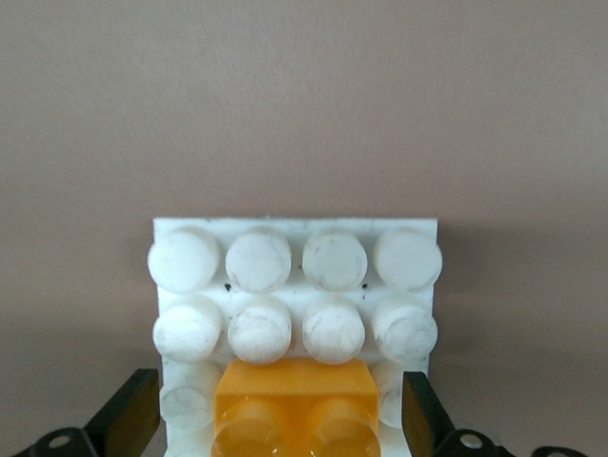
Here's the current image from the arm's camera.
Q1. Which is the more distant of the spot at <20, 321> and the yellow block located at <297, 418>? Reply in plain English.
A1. Of the spot at <20, 321> and the yellow block located at <297, 418>, the one with the larger depth is the spot at <20, 321>.

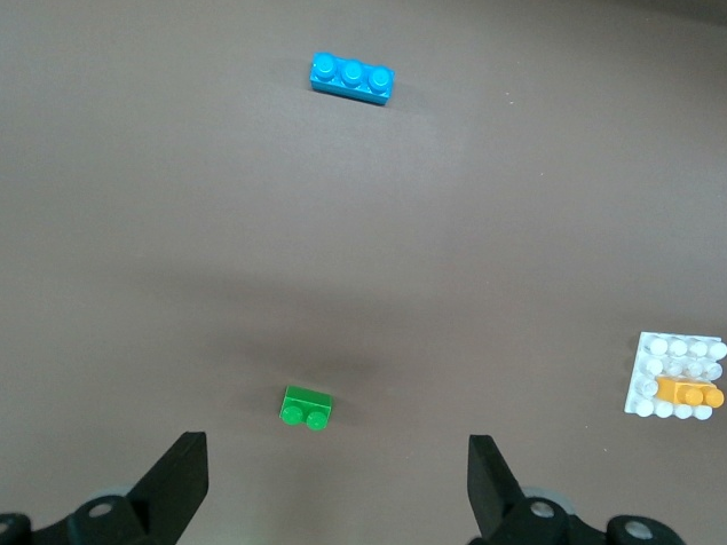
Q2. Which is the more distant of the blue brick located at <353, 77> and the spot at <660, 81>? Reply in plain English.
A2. Of the blue brick located at <353, 77> and the spot at <660, 81>, the one with the larger depth is the spot at <660, 81>.

